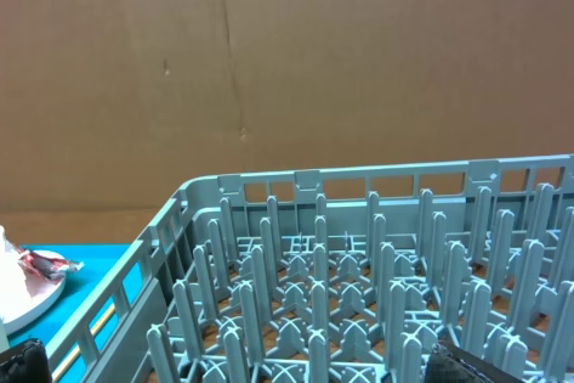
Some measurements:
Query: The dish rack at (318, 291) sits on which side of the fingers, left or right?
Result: right
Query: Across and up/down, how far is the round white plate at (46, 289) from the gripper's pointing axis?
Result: left by 8.6 in, then down by 7.6 in
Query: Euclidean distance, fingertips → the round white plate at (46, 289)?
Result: 16.5 in
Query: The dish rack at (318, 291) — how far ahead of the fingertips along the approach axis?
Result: 6.3 in
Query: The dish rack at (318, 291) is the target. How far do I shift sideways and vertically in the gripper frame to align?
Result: right by 2.3 in, then down by 3.6 in
